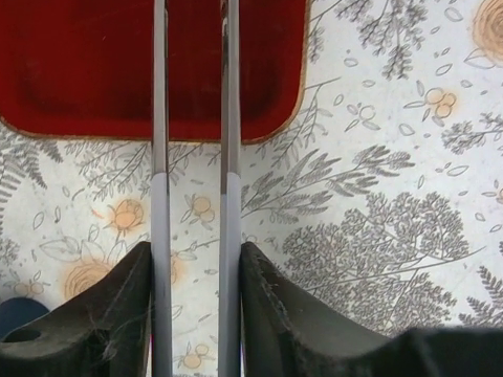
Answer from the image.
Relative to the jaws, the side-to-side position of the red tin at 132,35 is 3cm left.
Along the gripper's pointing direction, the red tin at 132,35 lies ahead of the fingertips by 14cm.
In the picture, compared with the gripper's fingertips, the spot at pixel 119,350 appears lower.
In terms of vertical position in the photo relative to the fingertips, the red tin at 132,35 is further up.
